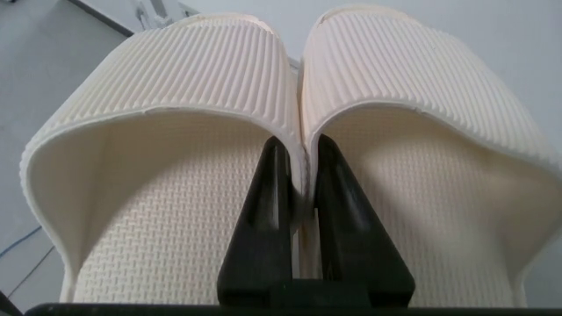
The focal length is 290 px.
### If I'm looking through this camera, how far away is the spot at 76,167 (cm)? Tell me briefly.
I'd estimate 17.0 cm.

